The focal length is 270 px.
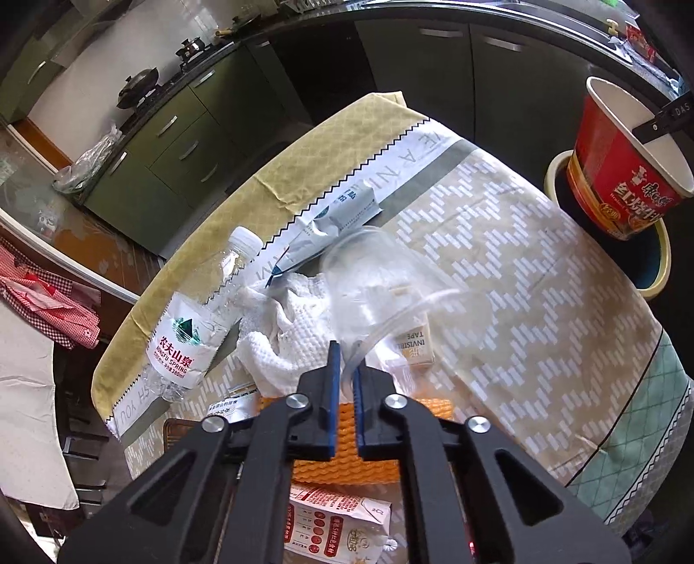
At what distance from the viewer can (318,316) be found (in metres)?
0.184

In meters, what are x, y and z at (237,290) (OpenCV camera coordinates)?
(-0.107, 0.006, 0.255)

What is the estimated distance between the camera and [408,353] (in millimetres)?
170

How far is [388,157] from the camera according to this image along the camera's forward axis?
0.843 feet

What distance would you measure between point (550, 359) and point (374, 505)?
0.159 metres

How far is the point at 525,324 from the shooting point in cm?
16.2

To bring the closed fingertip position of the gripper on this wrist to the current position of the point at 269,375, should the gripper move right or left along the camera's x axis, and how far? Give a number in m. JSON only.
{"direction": "left", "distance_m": 0.051}

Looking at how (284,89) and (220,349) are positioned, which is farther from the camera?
(284,89)

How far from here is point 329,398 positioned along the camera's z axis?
83mm

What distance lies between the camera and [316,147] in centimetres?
27.6

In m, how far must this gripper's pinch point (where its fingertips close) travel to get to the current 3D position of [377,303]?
0.055

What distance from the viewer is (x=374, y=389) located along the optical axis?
0.091m

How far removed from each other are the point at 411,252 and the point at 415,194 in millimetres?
64

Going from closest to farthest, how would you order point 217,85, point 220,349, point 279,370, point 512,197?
1. point 279,370
2. point 512,197
3. point 220,349
4. point 217,85

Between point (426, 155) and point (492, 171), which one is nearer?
point (492, 171)

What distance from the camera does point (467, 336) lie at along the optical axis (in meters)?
0.174

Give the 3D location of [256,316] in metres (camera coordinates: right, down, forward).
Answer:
(-0.080, 0.029, 0.231)

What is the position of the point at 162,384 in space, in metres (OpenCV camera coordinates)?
(-0.164, 0.090, 0.187)

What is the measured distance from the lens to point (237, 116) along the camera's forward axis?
1275mm

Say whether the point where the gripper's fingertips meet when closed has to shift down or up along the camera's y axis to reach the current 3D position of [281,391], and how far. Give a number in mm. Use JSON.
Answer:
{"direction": "down", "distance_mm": 37}

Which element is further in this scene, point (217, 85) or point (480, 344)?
point (217, 85)

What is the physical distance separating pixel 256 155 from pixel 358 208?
5.460 feet

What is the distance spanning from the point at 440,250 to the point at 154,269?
1669 mm

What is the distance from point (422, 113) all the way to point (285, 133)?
3.731 ft

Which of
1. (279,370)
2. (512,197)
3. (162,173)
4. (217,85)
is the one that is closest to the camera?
(279,370)

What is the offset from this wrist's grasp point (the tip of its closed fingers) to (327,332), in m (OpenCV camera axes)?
(-0.011, -0.003, 0.042)

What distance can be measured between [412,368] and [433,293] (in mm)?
56
